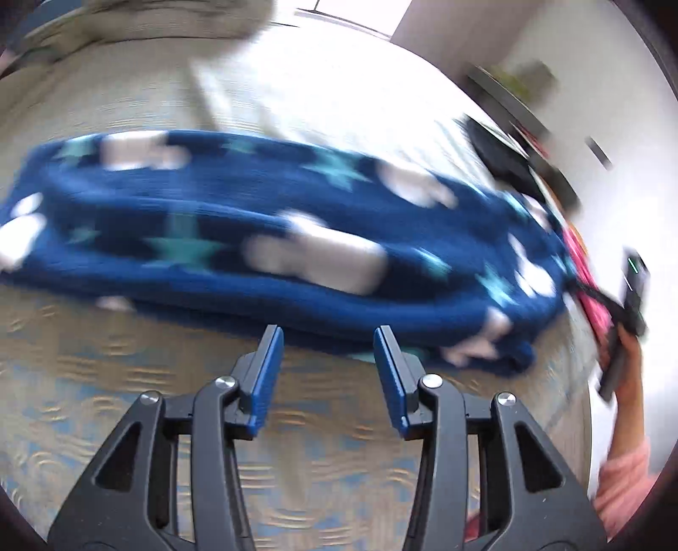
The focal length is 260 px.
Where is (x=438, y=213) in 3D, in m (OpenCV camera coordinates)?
(0.117, -0.060, 0.253)

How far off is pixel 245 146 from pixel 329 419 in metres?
0.228

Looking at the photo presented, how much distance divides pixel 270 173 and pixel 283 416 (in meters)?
0.185

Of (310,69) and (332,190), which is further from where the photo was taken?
(310,69)

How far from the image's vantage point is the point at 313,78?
0.405 m

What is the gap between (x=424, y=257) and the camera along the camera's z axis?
0.637 ft

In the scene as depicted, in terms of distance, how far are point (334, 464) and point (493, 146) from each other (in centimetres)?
68.8

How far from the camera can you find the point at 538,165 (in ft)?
4.531

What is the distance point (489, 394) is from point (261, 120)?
408 mm

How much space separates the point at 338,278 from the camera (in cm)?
17.2

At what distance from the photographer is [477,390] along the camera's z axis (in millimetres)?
192

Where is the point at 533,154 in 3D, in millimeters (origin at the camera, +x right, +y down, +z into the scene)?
(1514, -849, 1332)

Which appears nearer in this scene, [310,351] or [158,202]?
[158,202]

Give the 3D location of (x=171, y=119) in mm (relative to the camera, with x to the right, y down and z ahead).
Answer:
(-200, -193, 249)

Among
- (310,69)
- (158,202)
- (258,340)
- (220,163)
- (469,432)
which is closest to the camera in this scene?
(469,432)

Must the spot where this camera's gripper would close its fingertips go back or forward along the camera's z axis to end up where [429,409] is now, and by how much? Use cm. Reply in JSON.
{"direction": "back", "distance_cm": 6.5}

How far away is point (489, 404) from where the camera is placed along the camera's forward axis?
6.5cm

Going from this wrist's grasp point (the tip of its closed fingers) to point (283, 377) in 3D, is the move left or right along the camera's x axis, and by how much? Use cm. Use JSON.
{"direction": "left", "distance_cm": 2.9}

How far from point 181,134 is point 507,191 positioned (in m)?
0.577

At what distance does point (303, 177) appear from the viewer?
8.43 inches

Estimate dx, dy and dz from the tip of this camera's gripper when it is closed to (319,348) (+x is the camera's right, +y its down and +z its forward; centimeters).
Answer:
(-0.6, 1.9, 4.3)

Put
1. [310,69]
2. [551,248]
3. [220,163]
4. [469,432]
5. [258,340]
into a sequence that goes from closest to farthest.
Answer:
[469,432] < [258,340] < [220,163] < [551,248] < [310,69]

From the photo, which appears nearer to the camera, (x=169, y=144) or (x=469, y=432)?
(x=469, y=432)

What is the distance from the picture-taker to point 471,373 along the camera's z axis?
19.8cm

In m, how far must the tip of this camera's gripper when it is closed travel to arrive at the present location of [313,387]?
0.052

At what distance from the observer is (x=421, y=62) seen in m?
0.942
